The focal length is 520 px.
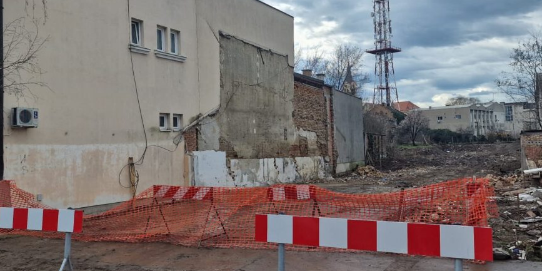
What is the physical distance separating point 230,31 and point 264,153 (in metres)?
5.33

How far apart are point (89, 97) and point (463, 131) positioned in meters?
60.3

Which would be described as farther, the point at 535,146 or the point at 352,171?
the point at 352,171

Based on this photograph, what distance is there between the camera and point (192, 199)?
9.77m

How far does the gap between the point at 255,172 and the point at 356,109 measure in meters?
12.4

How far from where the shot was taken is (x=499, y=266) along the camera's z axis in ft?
22.9

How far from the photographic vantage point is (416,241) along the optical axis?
13.3 ft

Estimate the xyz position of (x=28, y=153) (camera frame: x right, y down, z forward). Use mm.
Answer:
(-5806, 416, 12476)

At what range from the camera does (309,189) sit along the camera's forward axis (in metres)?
9.15

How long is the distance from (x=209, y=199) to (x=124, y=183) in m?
6.72

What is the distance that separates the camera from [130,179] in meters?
15.5

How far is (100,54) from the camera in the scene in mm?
14523

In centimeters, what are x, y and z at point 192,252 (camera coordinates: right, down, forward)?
(-130, 192, 867)

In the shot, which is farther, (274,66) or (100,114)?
(274,66)

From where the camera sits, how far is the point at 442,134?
58.1m

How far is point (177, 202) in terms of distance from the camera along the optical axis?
32.8 ft

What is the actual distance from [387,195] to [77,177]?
8.78 m

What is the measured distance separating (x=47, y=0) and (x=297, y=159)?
14255 millimetres

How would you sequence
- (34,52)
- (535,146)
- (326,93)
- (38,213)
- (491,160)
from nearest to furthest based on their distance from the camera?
1. (38,213)
2. (34,52)
3. (535,146)
4. (326,93)
5. (491,160)

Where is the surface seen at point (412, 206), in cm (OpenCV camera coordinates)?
(227, 114, 847)

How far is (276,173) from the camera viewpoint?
75.2 ft

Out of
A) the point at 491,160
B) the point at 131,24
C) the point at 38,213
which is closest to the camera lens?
the point at 38,213

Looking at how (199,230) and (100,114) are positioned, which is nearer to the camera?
(199,230)
